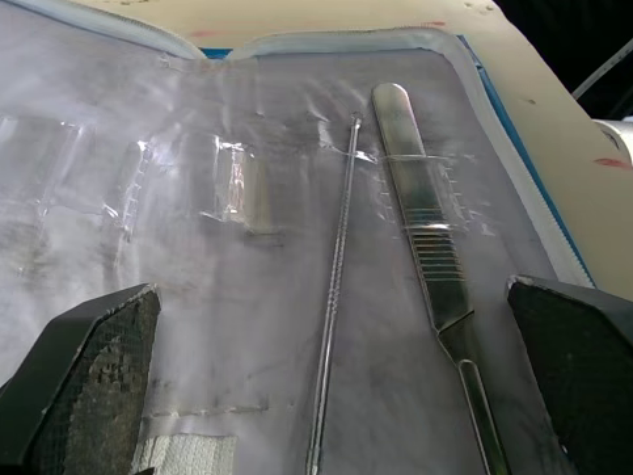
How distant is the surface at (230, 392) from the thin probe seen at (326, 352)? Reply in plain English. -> approx 0.7 inches
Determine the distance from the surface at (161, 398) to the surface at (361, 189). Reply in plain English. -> ~2.6 inches
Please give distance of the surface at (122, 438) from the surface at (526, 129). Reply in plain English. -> That's roughly 5.2 inches.
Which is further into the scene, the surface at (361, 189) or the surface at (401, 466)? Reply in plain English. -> The surface at (361, 189) is more distant.
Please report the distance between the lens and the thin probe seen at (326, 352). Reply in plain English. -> Close to 3.7 inches.
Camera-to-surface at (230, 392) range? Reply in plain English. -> The depth is 3.4 inches.
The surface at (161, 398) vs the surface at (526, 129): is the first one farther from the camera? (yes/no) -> No
